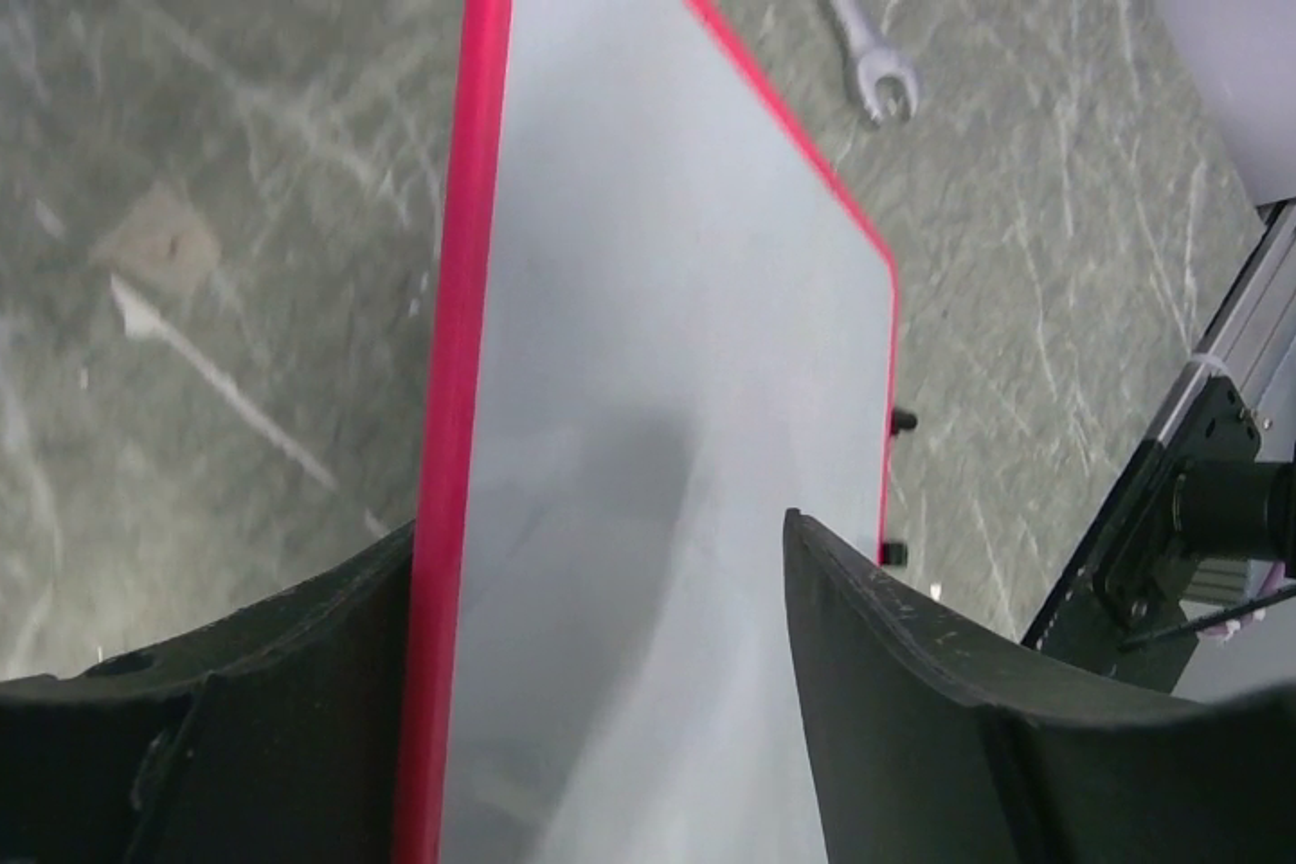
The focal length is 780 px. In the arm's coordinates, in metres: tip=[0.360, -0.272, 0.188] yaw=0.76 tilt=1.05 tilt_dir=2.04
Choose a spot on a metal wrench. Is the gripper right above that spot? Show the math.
Metal wrench: at (877, 62)
Where the gripper would land: (623, 528)
Offset right in the picture ≈ 0.213 m
Offset up in the picture ≈ 0.237 m
Picture right, in the arm's axes = (cos(yaw), sin(yaw)) = (cos(0.76), sin(0.76)) = (0.725, 0.689)
Picture up, in the arm's axes = (-sin(yaw), cos(yaw)) = (-0.689, 0.725)
Move = offset right * picture right + offset up * picture up = 0.213 * (0.725, 0.689) + 0.237 * (-0.689, 0.725) = (-0.009, 0.319) m
New position = tip + move = (0.360, -0.272) + (-0.009, 0.319) = (0.351, 0.047) m
Length of the move = sqrt((-0.009)^2 + 0.319^2) = 0.319 m
Lined up (within 0.02 m)? 0.319 >= 0.02, so no
